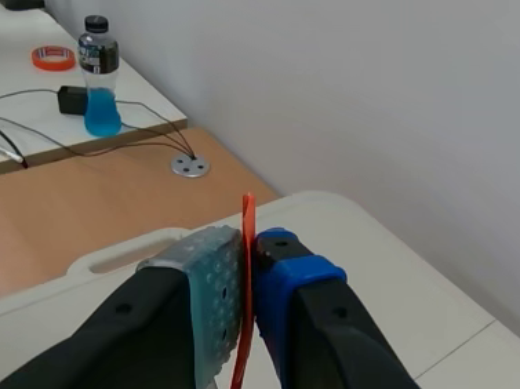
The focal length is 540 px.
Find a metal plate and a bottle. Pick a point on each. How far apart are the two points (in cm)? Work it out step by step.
Metal plate: at (186, 167), depth ≈ 103.9 cm
Bottle: at (97, 47), depth ≈ 93.5 cm
Difference in the image plane ≈ 23.9 cm
Depth difference = 103.9 - 93.5 = 10.4 cm
Straight-line distance = sqrt(difference in the image plane^2 + depth difference^2) = sqrt(23.9^2 + 10.4^2) = 26.1 cm
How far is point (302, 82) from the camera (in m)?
0.88
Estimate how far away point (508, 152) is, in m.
0.66
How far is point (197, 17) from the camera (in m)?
1.03
